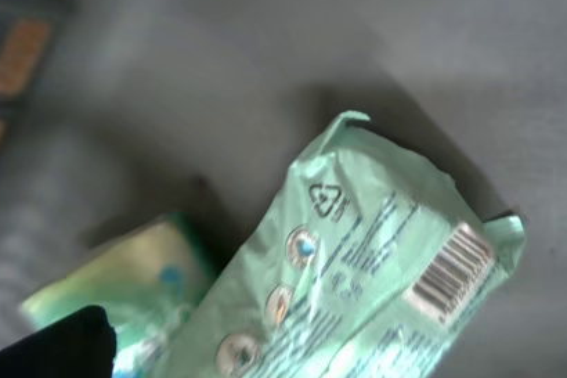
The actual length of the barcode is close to 2.7 cm.
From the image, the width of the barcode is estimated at 1.5 cm.
